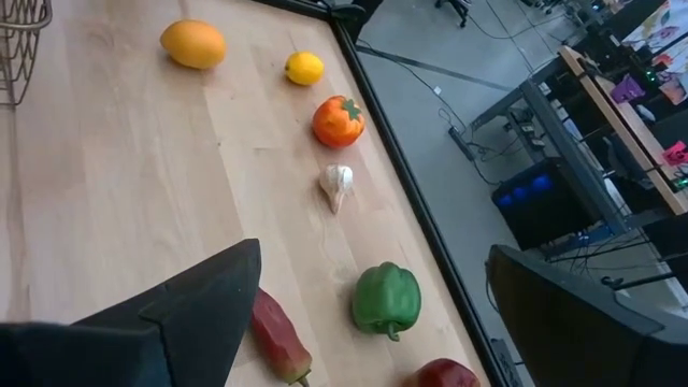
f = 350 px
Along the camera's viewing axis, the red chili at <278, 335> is 0.34 m out.
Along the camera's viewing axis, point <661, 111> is 3.49 m out.
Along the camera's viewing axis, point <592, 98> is 2.27 m out.
